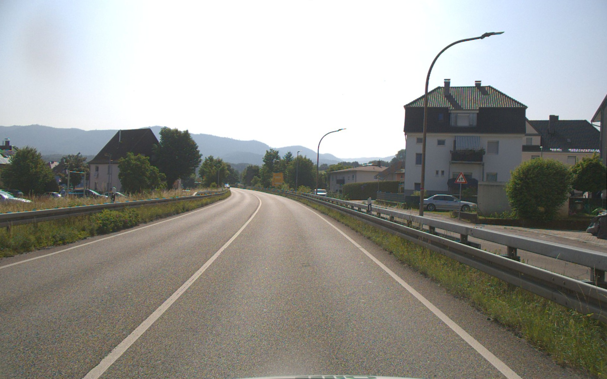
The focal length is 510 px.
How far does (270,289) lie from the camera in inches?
308

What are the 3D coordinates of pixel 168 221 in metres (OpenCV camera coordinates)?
(-6.28, 1.50, 22.93)

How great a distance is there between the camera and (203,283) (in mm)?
8272

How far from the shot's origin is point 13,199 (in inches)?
1207

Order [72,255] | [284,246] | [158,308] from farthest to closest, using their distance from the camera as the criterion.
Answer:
[284,246] > [72,255] > [158,308]

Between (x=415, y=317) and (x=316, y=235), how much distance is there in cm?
1075

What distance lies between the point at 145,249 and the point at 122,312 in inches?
262

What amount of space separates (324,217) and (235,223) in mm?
5778

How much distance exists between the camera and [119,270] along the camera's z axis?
9.54 meters

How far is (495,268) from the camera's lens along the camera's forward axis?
7100mm

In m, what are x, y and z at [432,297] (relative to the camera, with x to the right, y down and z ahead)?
(1.78, 1.52, 7.34)

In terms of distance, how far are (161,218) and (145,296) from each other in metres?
17.5

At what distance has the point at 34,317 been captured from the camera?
20.0ft

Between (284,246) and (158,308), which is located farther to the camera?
(284,246)

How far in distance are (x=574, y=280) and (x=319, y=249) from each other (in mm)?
8203

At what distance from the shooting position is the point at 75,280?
8.50 meters

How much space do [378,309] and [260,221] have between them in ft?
55.4

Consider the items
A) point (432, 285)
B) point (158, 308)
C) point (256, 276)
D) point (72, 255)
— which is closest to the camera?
point (158, 308)

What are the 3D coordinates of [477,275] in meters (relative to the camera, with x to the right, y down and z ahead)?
(2.72, 1.37, 8.22)

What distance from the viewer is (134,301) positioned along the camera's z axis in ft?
22.5

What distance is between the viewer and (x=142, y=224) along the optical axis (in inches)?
812

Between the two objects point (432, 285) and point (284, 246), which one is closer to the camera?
point (432, 285)

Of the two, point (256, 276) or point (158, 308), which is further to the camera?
point (256, 276)
